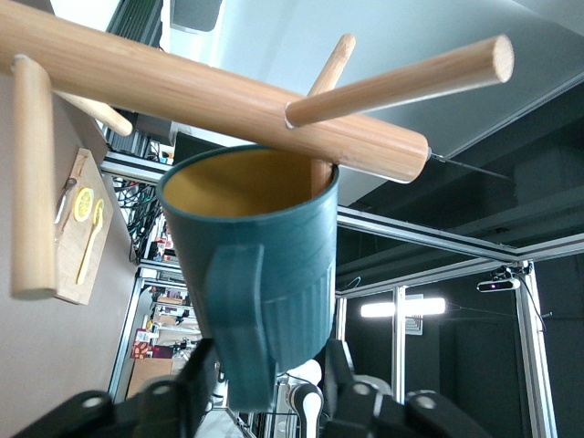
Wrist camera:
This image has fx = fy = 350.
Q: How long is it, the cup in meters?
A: 0.111
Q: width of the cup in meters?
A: 0.067
